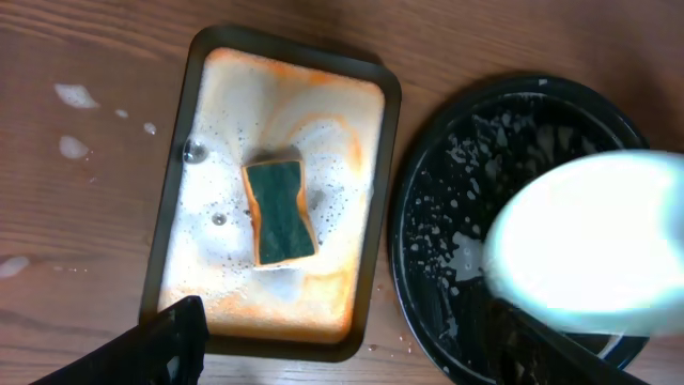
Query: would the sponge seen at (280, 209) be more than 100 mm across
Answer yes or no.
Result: No
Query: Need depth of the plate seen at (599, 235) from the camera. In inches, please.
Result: 13.0 in
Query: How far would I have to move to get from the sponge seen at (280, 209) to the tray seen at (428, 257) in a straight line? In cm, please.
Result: 16.4 cm
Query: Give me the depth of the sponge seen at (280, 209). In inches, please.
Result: 11.9 in
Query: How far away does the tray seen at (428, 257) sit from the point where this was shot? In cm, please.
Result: 36.3 cm
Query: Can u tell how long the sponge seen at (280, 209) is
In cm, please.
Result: 10.2 cm
